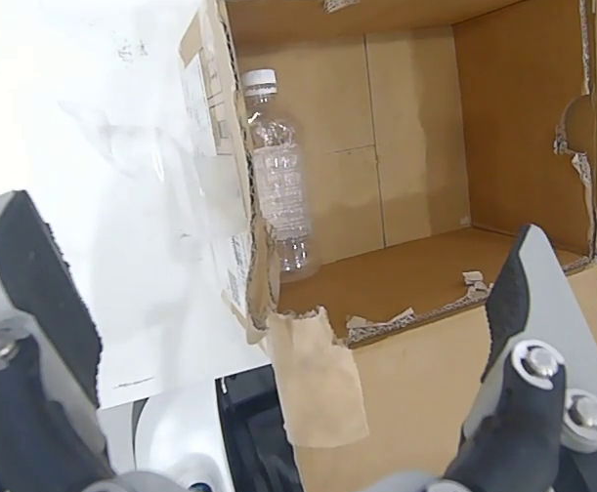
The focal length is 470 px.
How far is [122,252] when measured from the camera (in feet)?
1.360

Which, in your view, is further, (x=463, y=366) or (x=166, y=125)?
(x=166, y=125)

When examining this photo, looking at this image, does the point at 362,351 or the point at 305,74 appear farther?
the point at 305,74

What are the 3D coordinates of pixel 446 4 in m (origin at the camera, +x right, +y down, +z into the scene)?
(0.122, -0.198, 0.369)

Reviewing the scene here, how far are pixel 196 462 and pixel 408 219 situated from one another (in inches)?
21.48

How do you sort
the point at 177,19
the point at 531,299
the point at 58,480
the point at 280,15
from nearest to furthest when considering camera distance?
1. the point at 58,480
2. the point at 531,299
3. the point at 280,15
4. the point at 177,19

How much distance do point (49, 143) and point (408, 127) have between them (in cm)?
34.7

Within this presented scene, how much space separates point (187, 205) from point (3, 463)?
0.371 m

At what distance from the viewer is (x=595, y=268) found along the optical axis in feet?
1.317

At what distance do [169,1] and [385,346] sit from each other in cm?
33.5

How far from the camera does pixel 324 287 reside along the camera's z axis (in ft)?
1.394

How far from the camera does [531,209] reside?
1.489 ft

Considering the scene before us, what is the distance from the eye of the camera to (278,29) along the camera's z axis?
36.0 cm

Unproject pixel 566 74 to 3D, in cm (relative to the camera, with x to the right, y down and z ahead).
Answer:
(22.4, -14.3, 38.1)

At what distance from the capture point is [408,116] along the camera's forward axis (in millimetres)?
485

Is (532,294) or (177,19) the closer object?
(532,294)

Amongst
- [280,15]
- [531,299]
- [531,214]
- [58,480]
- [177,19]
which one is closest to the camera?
[58,480]

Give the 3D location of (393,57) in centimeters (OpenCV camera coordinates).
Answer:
(9.7, -19.3, 46.5)

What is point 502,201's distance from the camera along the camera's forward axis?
486mm

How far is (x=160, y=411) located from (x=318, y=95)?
0.578m

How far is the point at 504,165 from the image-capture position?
0.471m

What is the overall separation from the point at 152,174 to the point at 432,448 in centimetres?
31.3

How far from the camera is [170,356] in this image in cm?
45.1
